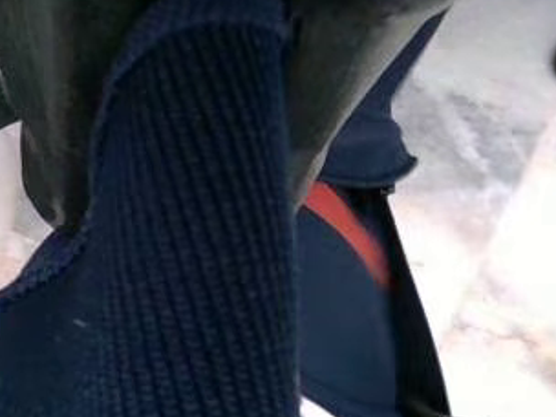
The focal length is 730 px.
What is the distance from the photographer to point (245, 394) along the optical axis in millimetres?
56

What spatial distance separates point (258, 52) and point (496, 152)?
84.0 centimetres

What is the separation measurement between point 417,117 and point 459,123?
0.147 ft

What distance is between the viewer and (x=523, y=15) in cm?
79.9

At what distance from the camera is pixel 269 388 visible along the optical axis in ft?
0.186

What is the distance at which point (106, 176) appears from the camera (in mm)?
59

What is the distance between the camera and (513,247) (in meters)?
0.904

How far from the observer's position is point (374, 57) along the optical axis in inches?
2.69

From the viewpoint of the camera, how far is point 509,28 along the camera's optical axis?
806 millimetres

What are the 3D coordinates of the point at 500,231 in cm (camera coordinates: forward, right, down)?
(89.7, 25.2, 2.8)

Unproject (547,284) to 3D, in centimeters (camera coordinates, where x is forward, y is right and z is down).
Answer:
(91.8, 31.3, 9.1)

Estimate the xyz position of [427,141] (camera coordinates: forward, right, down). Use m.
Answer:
(0.868, 0.163, -0.073)

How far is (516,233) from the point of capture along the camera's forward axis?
0.897m

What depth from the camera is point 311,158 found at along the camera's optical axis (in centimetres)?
7.6
